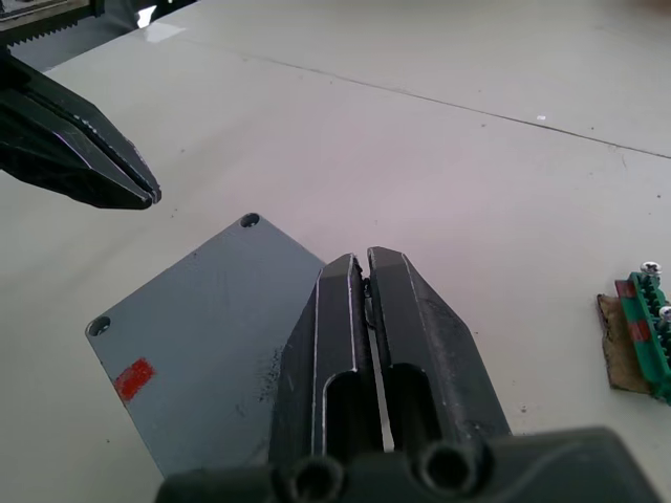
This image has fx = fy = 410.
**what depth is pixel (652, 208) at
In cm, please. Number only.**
21.3

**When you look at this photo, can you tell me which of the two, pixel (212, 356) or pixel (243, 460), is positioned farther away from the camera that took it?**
pixel (212, 356)

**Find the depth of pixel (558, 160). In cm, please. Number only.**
24.5

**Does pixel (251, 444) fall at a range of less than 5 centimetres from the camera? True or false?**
False

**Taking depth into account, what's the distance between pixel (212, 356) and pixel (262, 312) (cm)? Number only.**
1.9

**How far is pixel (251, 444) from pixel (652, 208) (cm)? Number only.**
23.1

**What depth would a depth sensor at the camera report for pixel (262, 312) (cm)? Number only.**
12.4

